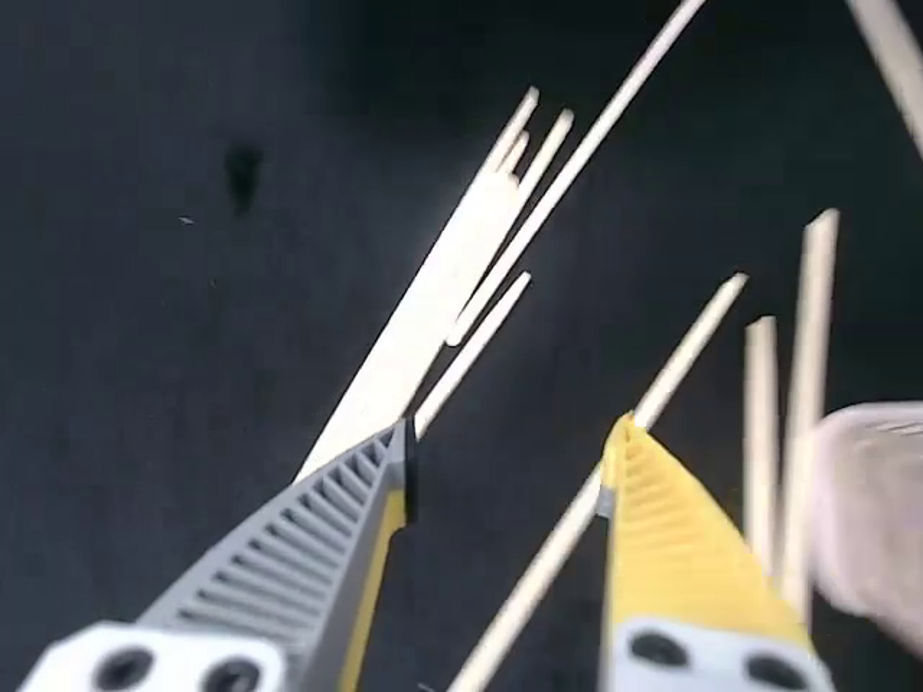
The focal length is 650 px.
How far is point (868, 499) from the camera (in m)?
0.232
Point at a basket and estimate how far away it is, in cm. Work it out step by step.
Location: (876, 505)
Edge pixels: (867, 404), (867, 617)
Apparent size = 617 − 404 = 213 px
Physical size ≈ 7.5 cm
Distance = focal length × physical size ÷ apparent size = 650 × 7.5 ÷ 213 = 22.9 cm
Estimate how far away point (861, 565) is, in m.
0.231
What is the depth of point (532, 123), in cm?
26.2
